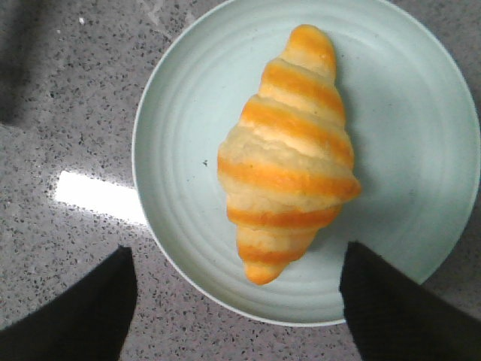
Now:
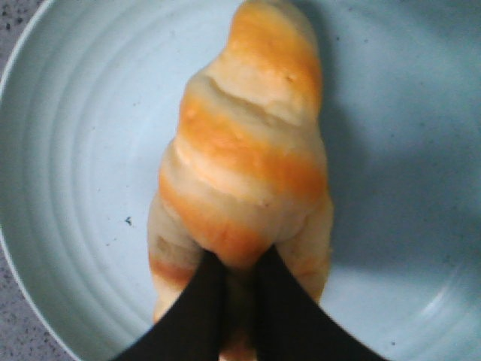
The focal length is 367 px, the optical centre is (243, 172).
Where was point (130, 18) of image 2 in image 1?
[229, 39]
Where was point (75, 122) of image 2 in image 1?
[184, 96]
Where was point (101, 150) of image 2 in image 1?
[196, 115]
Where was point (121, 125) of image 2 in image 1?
[211, 101]
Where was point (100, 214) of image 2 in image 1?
[187, 158]
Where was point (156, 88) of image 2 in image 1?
[237, 79]
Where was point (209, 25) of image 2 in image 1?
[272, 46]
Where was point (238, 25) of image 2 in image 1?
[293, 40]
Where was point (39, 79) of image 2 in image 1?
[172, 66]
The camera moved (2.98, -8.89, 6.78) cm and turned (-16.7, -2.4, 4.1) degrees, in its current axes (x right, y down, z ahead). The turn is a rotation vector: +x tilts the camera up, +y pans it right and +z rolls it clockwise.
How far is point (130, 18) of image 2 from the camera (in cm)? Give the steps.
Same point in image 1: (229, 39)
Lens distortion: small
Corrected for the turn = (229, 39) rotated by (16.7, 2.4, -4.1) degrees = (228, -99)
Parallax in y = -99 - 18 = -117 px
Pixels from centre = -99 - 172 = -271 px
Depth = (focal length × move down - pixels from centre × move ahead) / parallax = (367 × (-8.89) - (-271) × 6.78) / (-117) = (-3262.63 - (-1837.38)) / (-117) = -1425.25 / (-117) = 12.2 cm
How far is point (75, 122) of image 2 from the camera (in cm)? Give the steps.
Same point in image 1: (184, 96)
Lens distortion: small
Corrected for the turn = (184, 96) rotated by (16.7, 2.4, -4.1) degrees = (184, -21)
Parallax in y = -21 - 122 = -143 px
Pixels from centre = -21 - 172 = -193 px
Depth = (focal length × move down - pixels from centre × move ahead) / parallax = (367 × (-8.89) - (-193) × 6.78) / (-143) = (-3262.63 - (-1308.54)) / (-143) = -1954.09 / (-143) = 13.7 cm
